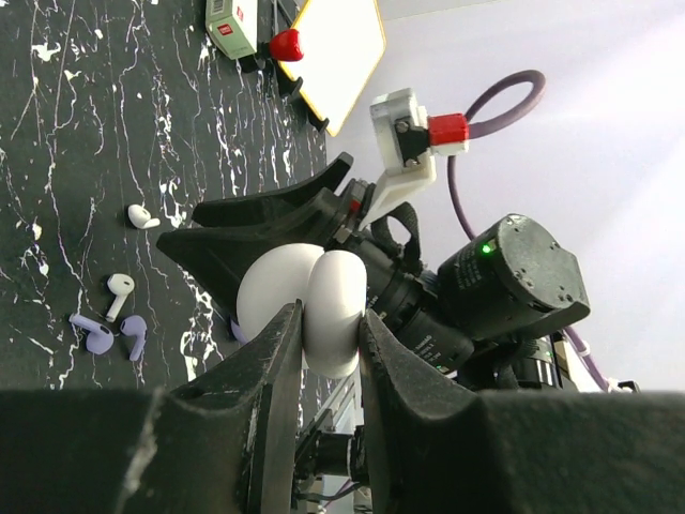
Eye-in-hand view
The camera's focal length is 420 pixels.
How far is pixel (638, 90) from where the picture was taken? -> Approximately 74.8 cm.
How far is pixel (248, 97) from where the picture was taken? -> Approximately 52.6 cm.
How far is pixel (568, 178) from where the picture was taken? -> Approximately 78.7 cm.
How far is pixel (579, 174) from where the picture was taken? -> Approximately 78.2 cm.
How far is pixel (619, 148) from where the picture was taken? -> Approximately 76.1 cm.
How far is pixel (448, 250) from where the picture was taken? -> Approximately 85.5 cm.
